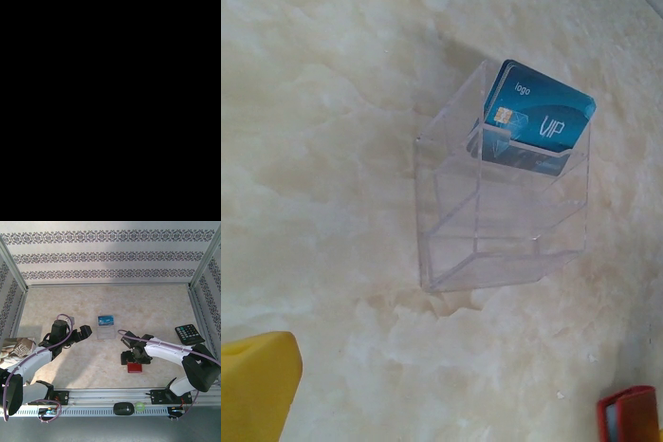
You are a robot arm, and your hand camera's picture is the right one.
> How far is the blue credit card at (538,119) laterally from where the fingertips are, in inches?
Best guess: 1.3 inches right.
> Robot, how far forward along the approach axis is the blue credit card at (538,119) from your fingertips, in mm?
About 162 millimeters along the axis.
